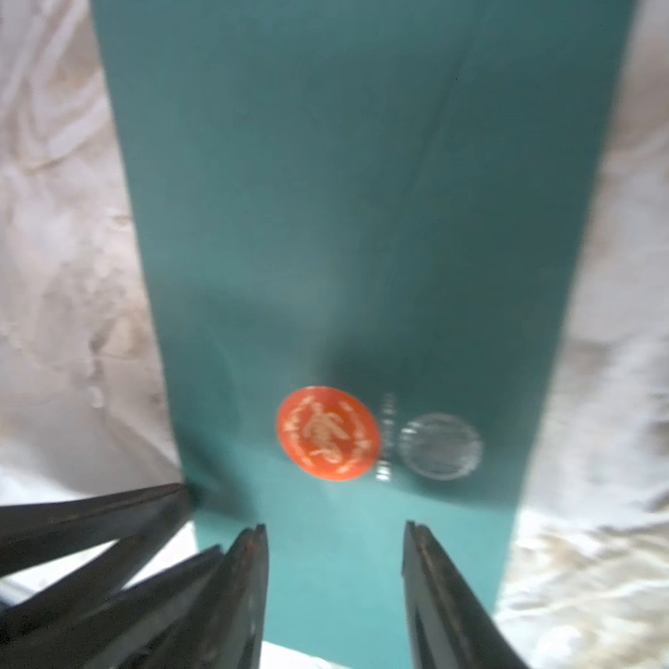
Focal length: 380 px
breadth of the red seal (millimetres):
31
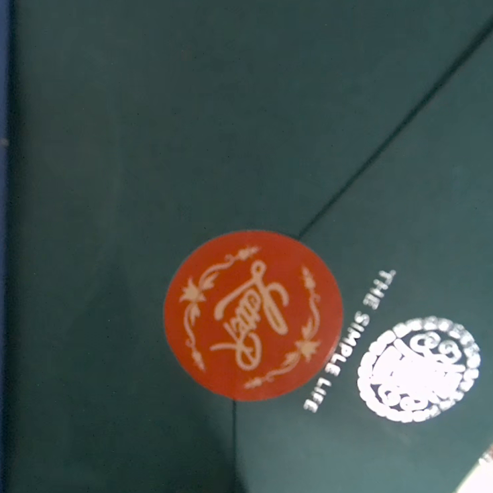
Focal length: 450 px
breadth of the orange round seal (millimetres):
30
